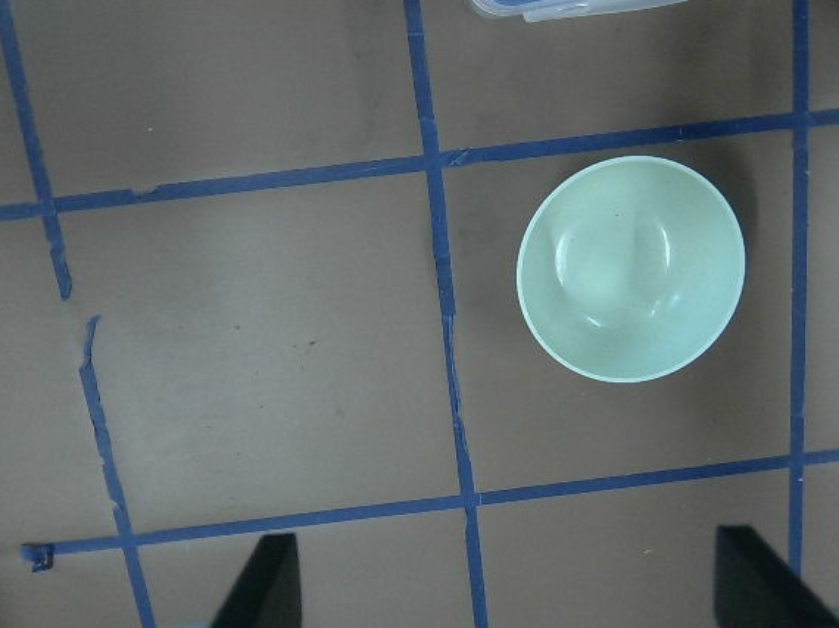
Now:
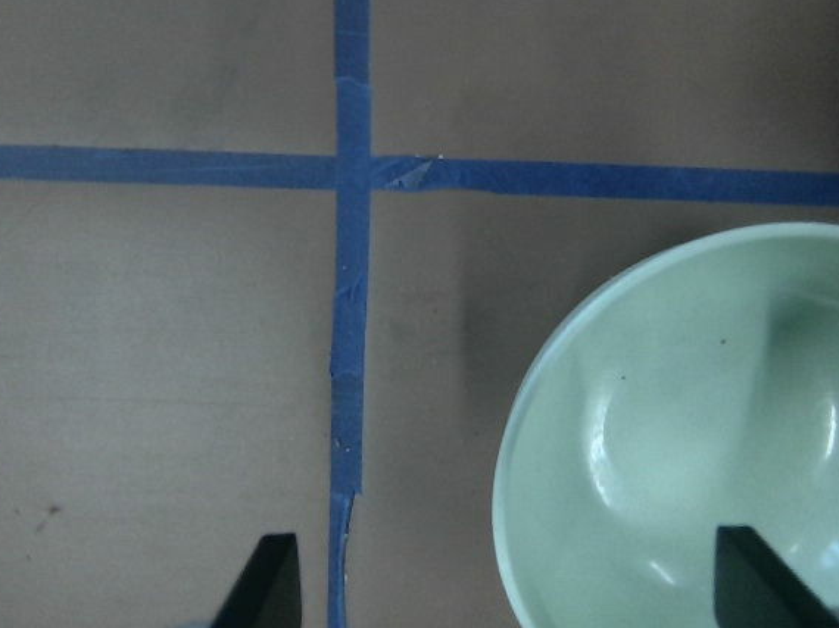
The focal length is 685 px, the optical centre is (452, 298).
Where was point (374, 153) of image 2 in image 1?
[441, 151]
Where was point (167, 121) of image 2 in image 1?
[345, 150]
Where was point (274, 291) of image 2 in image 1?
[403, 222]
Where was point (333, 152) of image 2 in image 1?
[422, 153]
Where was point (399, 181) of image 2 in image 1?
[454, 162]
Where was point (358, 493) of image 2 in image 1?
[455, 314]
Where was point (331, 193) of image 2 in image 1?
[423, 172]
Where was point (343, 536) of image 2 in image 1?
[450, 336]
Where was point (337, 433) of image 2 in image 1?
[441, 286]
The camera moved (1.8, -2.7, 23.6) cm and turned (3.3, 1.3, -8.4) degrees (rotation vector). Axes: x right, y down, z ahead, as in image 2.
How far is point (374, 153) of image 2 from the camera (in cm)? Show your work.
Match in image 1: (441, 151)
Lens distortion: small
With the camera's turn undone = (441, 151) rotated by (-3.3, -1.3, 8.4) degrees = (444, 190)
Shift in x = 444 - 374 = 70 px
Pixels from centre = 444 - 452 = -8 px
Depth = (focal length * move right - pixels from centre * move ahead) / shift = (685 * 1.8 - (-8) * 23.6) / 70 = (1233 - (-188.8)) / 70 = 1421.8 / 70 = 20.3 cm
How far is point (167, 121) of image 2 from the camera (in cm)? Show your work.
Match in image 1: (345, 150)
Lens distortion: small
With the camera's turn undone = (345, 150) rotated by (-3.3, -1.3, 8.4) degrees = (350, 175)
Shift in x = 350 - 167 = 183 px
Pixels from centre = 350 - 452 = -102 px
Depth = (focal length * move right - pixels from centre * move ahead) / shift = (685 * 1.8 - (-102) * 23.6) / 183 = (1233 - (-2407.2)) / 183 = 3640.2 / 183 = 19.9 cm
